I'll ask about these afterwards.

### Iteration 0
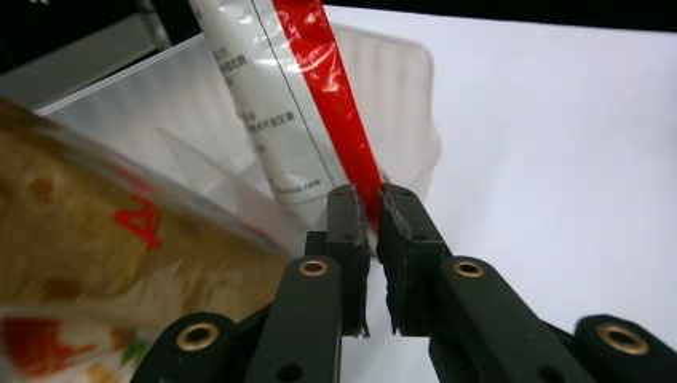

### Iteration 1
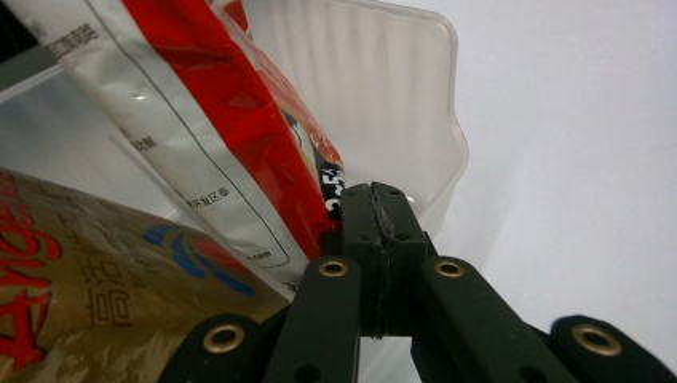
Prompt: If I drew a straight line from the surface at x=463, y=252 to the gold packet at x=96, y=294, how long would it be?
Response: approximately 14.2 centimetres

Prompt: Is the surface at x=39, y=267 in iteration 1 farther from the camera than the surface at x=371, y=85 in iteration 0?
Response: no

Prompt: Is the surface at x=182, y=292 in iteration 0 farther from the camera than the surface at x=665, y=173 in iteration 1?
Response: no

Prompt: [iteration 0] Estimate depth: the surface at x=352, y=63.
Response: approximately 19.0 centimetres

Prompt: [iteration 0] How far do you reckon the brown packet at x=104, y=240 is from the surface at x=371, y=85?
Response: approximately 14.9 centimetres

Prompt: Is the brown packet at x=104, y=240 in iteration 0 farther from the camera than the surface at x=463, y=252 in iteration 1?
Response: no

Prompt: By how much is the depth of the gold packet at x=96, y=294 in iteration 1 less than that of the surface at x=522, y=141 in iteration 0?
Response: 17.4 centimetres

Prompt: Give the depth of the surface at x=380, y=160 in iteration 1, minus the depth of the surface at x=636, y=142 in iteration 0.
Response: -4.5 centimetres

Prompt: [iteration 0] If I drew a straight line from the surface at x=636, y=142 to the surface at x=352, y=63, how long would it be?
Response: approximately 20.2 centimetres

